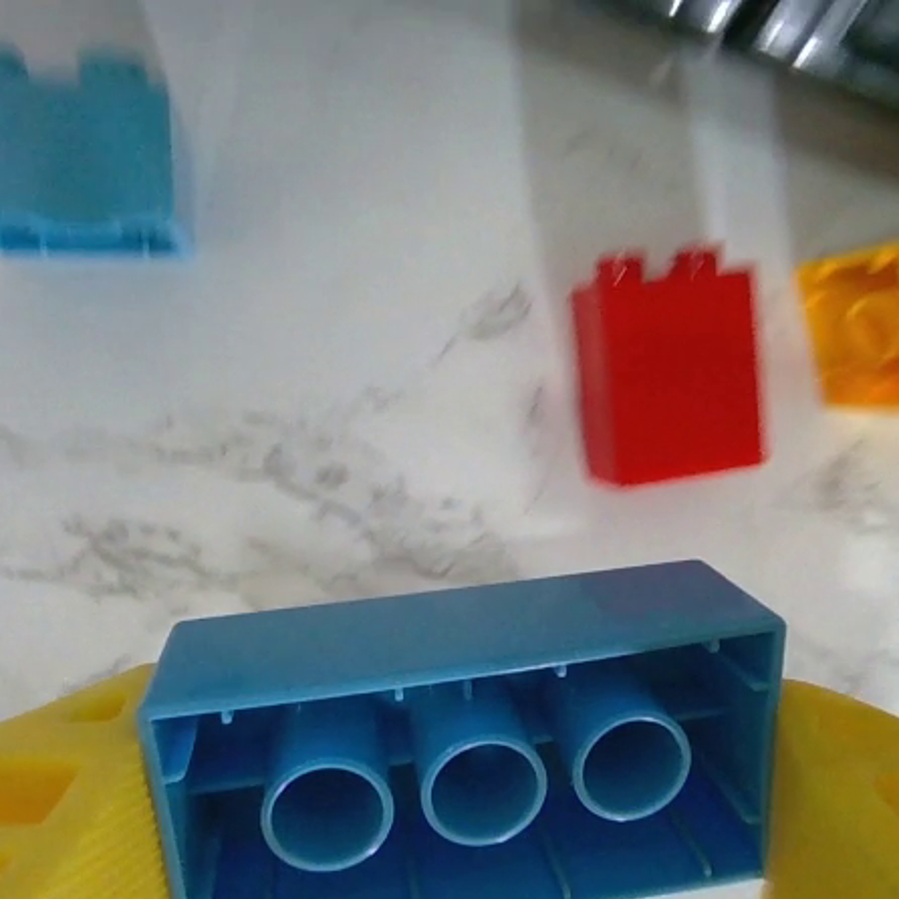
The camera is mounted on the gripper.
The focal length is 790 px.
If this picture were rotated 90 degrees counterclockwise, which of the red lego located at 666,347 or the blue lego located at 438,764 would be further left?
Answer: The red lego
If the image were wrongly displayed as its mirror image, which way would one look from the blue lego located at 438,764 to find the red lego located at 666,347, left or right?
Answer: Left
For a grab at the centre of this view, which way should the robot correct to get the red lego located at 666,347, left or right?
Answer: Right
